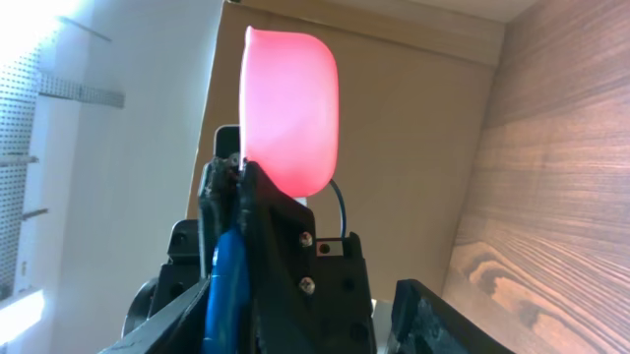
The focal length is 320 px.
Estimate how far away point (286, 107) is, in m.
0.11
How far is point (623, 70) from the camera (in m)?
0.46
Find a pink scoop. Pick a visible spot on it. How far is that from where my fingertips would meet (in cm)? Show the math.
Where the fingertips would meet: at (311, 293), depth: about 9.5 cm
Pink scoop: at (289, 87), depth: about 11.2 cm
Forward = object depth - fingertip depth = 11.2 - 9.5 = 1.7 cm
Right of the fingertips: about -0.7 cm
Down from the fingertips: about -6.6 cm
Straight-line distance = sqrt(forward^2 + right^2 + down^2) = sqrt(1.7^2 + (-0.7)^2 + (-6.6)^2) = 6.9 cm
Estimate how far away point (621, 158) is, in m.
0.43
